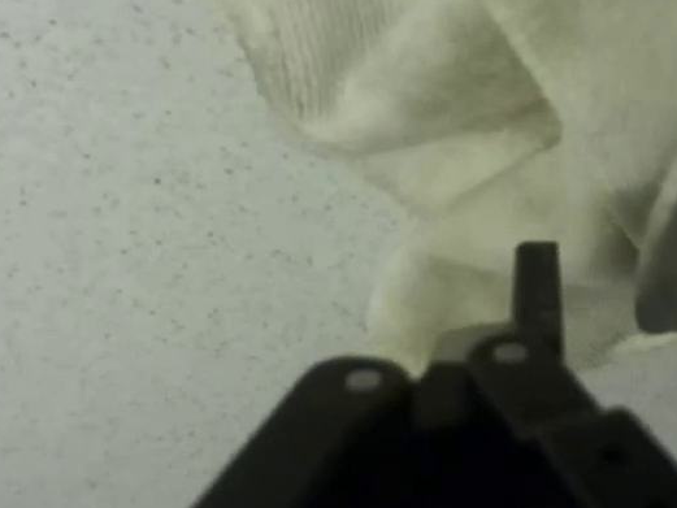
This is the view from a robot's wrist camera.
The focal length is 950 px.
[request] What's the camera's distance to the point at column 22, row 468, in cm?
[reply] Estimated at 38.0 cm.
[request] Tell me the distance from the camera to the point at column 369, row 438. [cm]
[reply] I'd estimate 11.0 cm.
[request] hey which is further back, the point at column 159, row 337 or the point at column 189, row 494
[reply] That would be the point at column 189, row 494.
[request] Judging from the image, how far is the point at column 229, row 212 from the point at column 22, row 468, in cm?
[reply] About 16.2 cm.
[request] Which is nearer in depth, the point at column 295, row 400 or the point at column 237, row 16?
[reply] the point at column 295, row 400
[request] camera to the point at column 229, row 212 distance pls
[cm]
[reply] Maybe 27.1 cm.
